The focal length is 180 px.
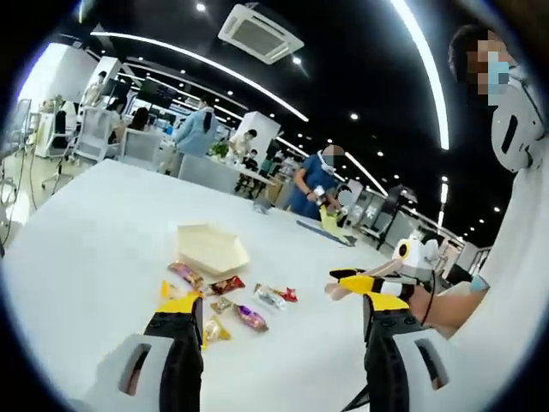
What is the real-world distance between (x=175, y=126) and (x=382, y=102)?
20.744ft

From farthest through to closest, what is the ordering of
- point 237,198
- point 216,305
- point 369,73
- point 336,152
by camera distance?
point 369,73
point 336,152
point 237,198
point 216,305

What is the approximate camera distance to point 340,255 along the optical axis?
1.013 metres

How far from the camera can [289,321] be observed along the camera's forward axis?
356 mm

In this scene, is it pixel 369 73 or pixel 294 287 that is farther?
pixel 369 73

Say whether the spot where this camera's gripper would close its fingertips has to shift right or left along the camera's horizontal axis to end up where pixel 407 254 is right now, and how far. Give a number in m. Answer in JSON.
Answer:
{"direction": "right", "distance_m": 0.221}

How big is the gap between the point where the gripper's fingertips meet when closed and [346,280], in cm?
14.5

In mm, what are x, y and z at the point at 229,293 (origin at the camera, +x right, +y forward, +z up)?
(-109, 362, -179)

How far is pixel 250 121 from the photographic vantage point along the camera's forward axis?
210.52 inches

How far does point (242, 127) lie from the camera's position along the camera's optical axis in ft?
18.725

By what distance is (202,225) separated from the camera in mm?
524

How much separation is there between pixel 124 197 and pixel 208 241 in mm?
358

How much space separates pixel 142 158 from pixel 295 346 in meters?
1.969

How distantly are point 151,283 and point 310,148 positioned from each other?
5.898 m

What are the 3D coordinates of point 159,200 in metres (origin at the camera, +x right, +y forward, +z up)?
(-0.462, 0.596, 0.047)

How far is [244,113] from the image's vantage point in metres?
5.899

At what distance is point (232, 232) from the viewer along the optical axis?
0.663 metres

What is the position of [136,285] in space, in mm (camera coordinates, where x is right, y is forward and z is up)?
(-262, 238, -134)

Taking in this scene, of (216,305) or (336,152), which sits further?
(336,152)

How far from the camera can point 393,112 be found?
2.408 m

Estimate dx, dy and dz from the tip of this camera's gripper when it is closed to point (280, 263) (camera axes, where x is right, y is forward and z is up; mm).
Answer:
(6, 490, -125)

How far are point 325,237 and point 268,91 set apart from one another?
3760 mm

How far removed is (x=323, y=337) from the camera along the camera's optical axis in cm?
33.7

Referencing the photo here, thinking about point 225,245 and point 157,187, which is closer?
point 225,245

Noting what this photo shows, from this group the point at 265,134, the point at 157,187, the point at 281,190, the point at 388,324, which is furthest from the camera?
the point at 265,134

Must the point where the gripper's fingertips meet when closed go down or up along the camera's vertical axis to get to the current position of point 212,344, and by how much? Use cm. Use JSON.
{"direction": "down", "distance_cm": 16.2}

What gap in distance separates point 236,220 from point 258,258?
0.929 feet
